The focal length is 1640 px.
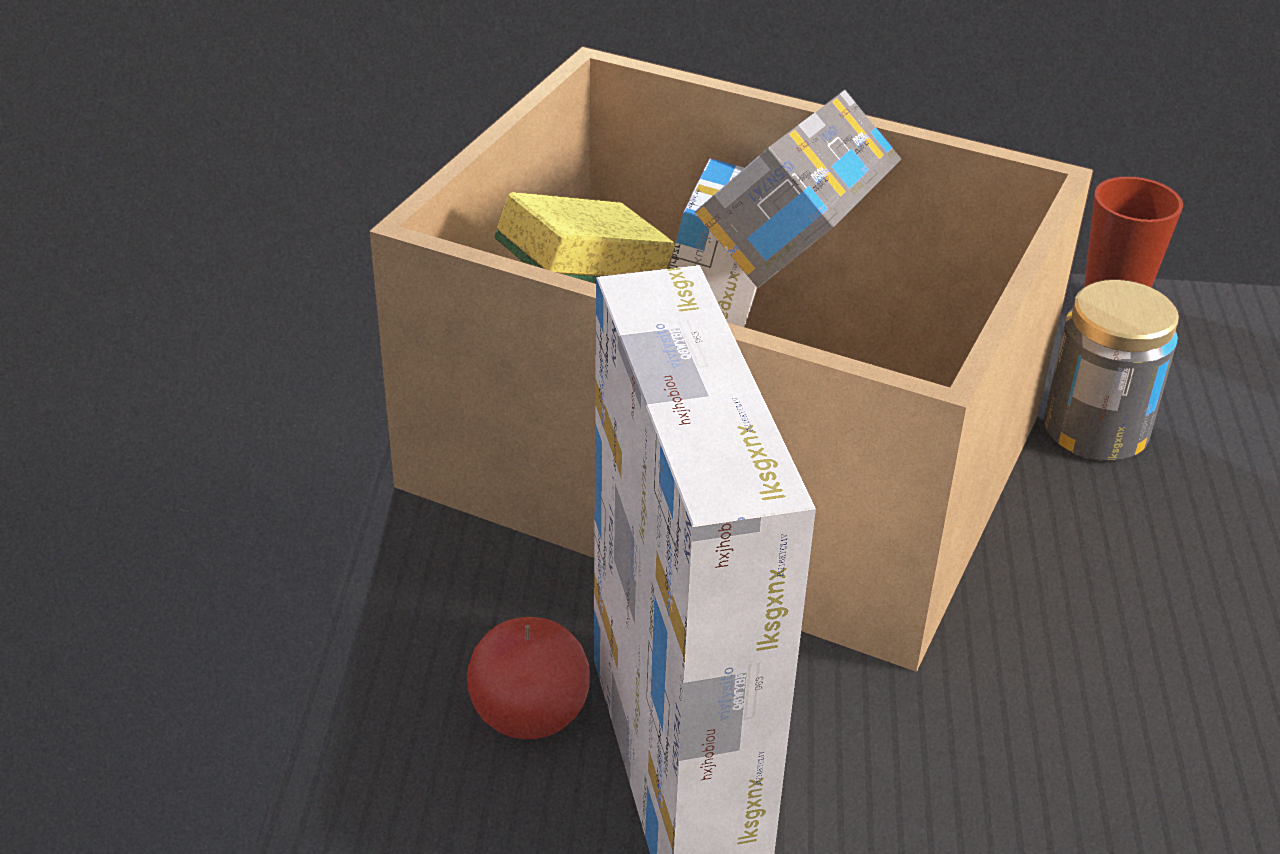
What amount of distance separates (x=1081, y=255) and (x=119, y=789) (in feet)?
5.462

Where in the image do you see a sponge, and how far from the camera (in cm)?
(581, 236), 107.7 cm

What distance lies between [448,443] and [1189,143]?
214.6cm

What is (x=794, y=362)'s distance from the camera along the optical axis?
970 millimetres

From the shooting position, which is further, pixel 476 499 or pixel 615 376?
pixel 476 499

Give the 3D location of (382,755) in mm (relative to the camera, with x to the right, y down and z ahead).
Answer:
(-158, 202, 1009)

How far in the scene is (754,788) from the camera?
0.862 metres

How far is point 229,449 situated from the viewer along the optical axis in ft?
7.229

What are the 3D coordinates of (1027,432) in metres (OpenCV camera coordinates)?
(0.295, 0.004, 1.253)

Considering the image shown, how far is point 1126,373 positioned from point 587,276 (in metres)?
0.400

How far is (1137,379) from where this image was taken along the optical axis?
46.75 inches

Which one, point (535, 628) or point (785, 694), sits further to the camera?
point (535, 628)

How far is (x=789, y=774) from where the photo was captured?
1.004 meters

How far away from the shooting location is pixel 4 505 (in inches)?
82.96

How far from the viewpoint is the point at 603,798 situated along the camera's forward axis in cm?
98.7

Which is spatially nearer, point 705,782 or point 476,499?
point 705,782

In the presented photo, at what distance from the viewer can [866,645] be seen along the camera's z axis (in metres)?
1.079

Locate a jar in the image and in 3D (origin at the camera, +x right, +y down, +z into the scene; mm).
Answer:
[1111,370], at (340, -41, 1185)

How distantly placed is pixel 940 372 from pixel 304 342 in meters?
1.328
